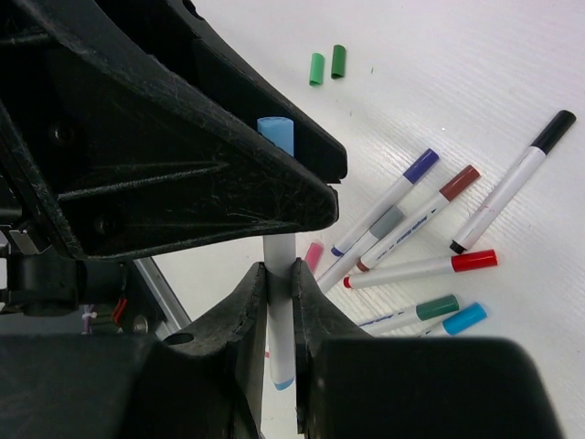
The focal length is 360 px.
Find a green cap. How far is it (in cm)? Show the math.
Location: (443, 305)
Edges: (417, 313), (457, 301)
Size in pixels = √((457 - 417)² + (313 - 301)²) = 42 px
Physical size ≈ 3.1 cm
Distance from the camera = focal length × physical size / size in pixels = 360 × 3.1 / 42 = 26.6 cm
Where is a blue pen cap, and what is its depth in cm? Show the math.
Location: (419, 168)
Edges: (408, 179), (434, 153)
Size in pixels = √((434 - 408)² + (179 - 153)²) = 37 px
Physical size ≈ 2.9 cm
Distance from the camera = focal length × physical size / size in pixels = 360 × 2.9 / 37 = 28.2 cm
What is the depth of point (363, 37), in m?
0.343
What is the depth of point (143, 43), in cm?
12.1
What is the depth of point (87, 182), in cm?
10.6
